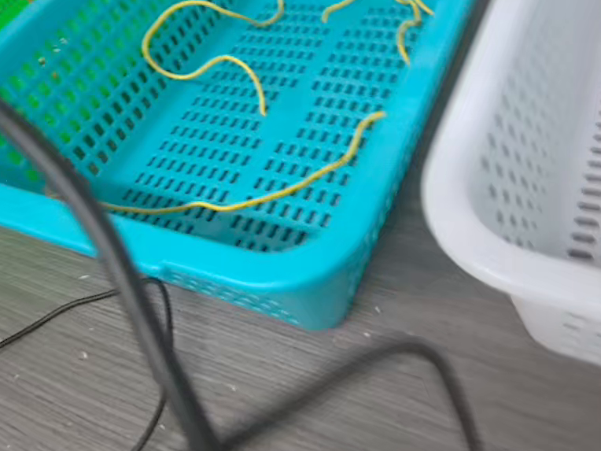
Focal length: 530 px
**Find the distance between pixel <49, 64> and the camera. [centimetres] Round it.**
33

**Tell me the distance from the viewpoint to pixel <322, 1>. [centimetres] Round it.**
44

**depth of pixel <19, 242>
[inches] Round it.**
14

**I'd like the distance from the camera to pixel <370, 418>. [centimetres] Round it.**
24

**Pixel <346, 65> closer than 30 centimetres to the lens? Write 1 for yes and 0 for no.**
0

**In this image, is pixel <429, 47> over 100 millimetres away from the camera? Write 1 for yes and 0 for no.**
1

